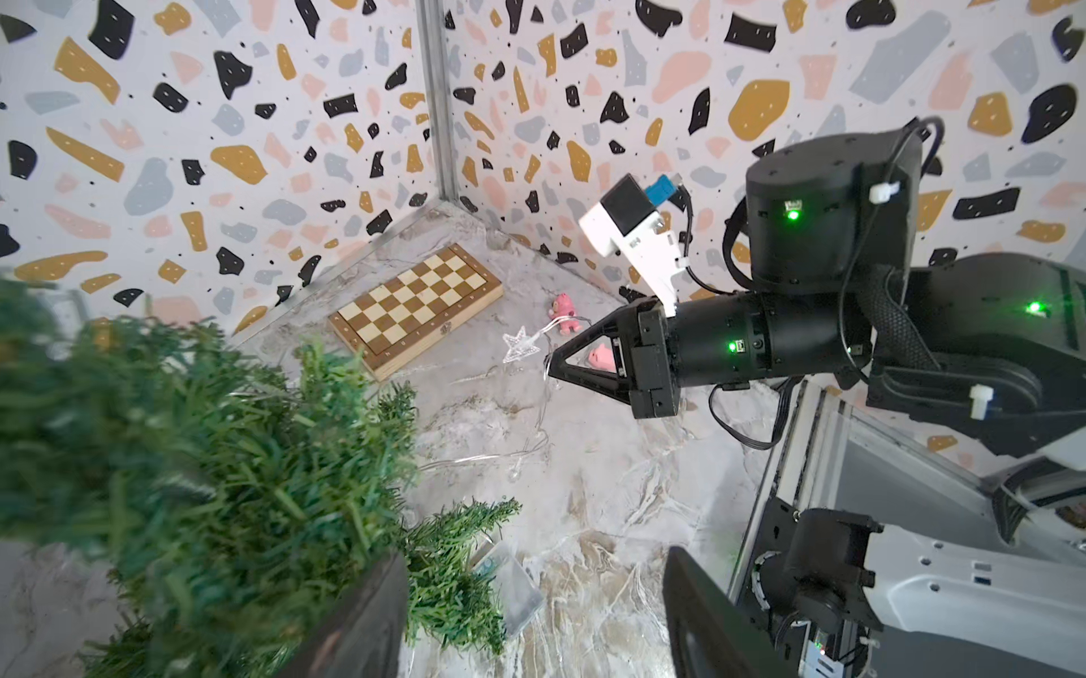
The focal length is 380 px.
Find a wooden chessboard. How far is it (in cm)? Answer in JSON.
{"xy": [413, 309], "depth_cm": 58.3}
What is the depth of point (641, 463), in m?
0.517
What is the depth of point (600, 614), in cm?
41.7
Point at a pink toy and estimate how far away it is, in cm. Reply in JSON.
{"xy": [563, 304], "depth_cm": 61.1}
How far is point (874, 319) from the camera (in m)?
0.192
